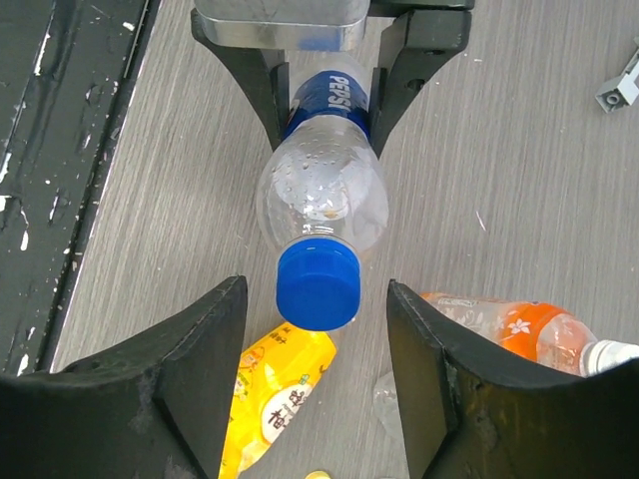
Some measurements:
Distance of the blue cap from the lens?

14.5 cm

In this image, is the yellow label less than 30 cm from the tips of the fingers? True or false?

true

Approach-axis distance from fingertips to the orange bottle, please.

5.1 cm

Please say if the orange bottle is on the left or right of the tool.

right

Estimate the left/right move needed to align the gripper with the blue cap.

right: 0.2 cm

